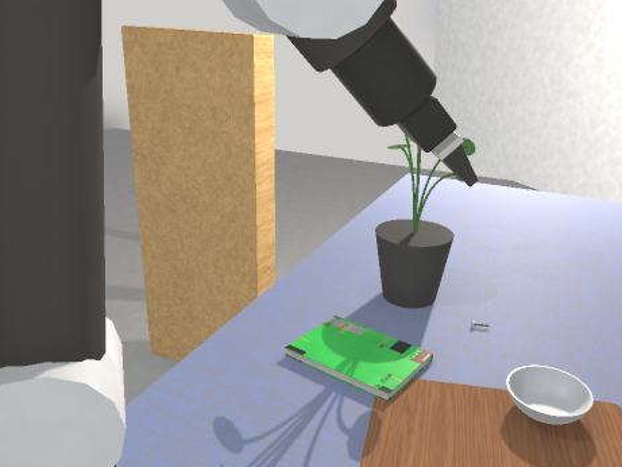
- Can you estimate how far the book at [360, 356] is from the bowl at [549, 394]?
1. 0.25 m 2. 0.38 m
- 1
- At what distance from the camera does the book at [360, 356] appear?
1. 0.41 m 2. 1.47 m 3. 0.77 m 4. 0.21 m
- 3
- Now determine: the bowl at [549, 394] or the spot at pixel [122, 284], which is farther from the camera?
1. the spot at pixel [122, 284] 2. the bowl at [549, 394]
- 1
- How far is the spot at pixel [456, 265] to the spot at pixel [397, 363]?
1. 0.86 m 2. 1.87 m 3. 0.19 m 4. 0.40 m
- 4
- What is the true 3D distance from the spot at pixel [122, 284] to the spot at pixel [410, 236]?
1. 4.42 m 2. 2.12 m
- 2
- Camera-to-spot at pixel [397, 363] range?
1. 0.76 m 2. 1.53 m
- 1
